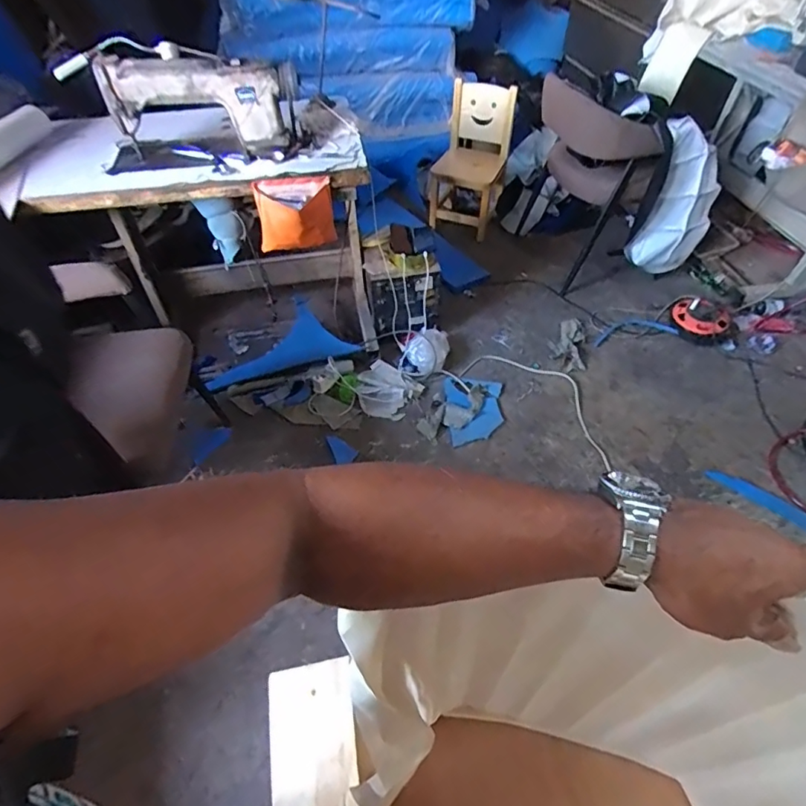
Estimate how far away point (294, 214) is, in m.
1.340
